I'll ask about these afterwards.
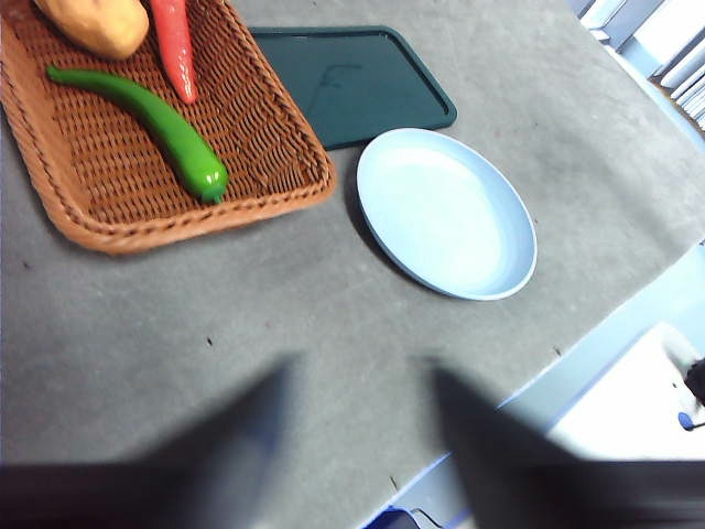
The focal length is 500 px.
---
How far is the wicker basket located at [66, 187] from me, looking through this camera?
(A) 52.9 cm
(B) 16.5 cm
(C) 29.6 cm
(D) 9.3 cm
(C)
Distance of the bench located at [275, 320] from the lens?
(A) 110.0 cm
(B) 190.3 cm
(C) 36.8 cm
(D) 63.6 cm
(C)
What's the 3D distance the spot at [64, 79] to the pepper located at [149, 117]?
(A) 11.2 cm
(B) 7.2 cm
(B)
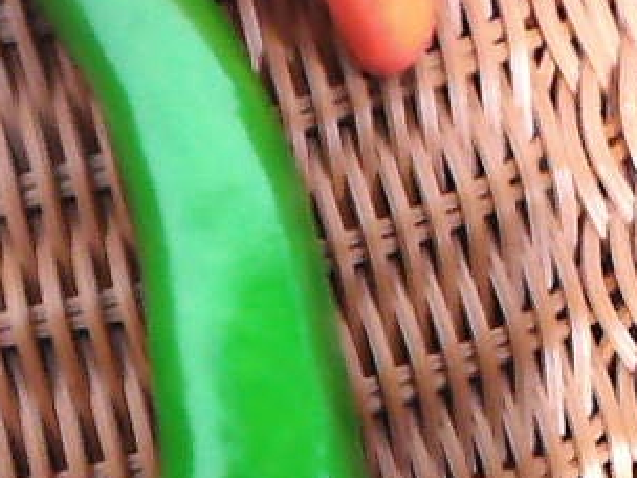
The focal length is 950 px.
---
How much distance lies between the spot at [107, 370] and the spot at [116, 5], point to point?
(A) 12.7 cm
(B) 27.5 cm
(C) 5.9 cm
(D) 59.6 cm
(C)
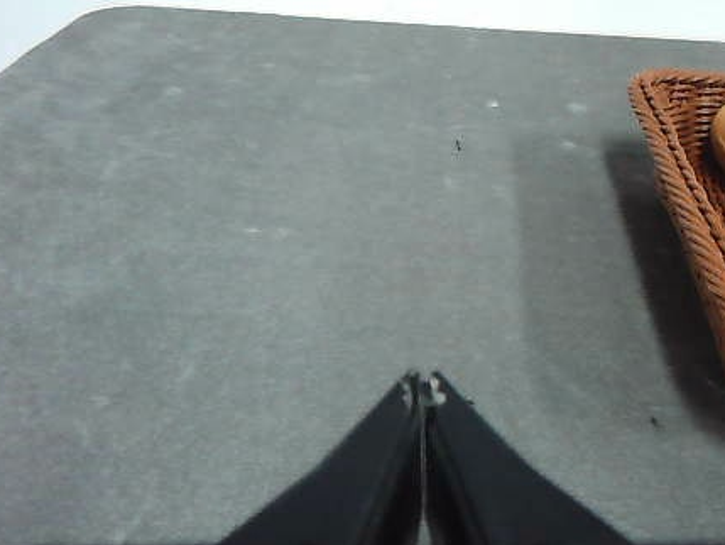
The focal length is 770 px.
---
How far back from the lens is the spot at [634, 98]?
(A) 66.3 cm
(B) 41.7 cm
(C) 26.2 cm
(B)
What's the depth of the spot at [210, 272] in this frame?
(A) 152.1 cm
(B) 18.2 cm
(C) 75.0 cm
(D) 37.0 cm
(D)
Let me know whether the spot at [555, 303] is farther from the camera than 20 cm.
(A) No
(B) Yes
(B)
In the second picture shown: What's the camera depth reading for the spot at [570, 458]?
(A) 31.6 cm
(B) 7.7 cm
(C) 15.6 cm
(C)
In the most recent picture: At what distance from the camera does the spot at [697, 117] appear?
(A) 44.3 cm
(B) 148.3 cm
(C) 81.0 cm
(A)
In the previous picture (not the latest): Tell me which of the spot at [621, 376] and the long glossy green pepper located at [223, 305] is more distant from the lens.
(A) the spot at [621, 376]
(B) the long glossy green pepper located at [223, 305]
(A)
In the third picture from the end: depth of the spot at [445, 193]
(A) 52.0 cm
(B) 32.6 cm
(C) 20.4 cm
(A)
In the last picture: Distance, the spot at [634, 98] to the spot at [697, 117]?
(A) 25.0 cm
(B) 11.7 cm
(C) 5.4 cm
(C)
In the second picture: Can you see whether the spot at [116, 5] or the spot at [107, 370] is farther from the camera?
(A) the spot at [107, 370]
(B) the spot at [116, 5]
(A)
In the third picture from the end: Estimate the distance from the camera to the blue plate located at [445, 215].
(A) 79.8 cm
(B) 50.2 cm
(B)
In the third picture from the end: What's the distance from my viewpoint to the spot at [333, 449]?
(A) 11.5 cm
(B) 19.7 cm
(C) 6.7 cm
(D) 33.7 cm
(D)
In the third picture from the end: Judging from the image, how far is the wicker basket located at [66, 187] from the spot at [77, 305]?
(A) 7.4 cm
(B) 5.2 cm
(A)
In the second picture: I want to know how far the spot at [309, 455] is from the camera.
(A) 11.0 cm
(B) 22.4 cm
(A)
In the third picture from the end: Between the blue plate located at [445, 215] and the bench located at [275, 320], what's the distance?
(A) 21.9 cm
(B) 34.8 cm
(A)
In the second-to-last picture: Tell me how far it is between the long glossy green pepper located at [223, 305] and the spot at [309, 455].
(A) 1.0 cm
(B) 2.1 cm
(B)
